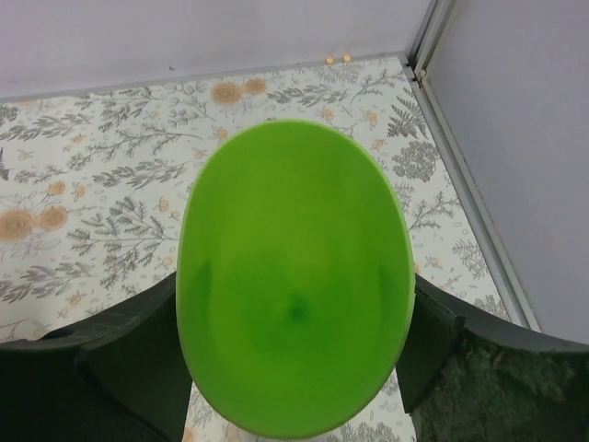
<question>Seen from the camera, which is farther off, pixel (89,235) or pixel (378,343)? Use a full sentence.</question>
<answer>In terms of distance to the camera, between pixel (89,235) and pixel (378,343) the larger belongs to pixel (89,235).</answer>
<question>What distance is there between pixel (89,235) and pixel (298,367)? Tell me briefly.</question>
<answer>The distance of pixel (89,235) from pixel (298,367) is about 34.8cm.</answer>
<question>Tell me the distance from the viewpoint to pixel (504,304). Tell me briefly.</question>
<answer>The camera is separated from pixel (504,304) by 37.8cm.</answer>
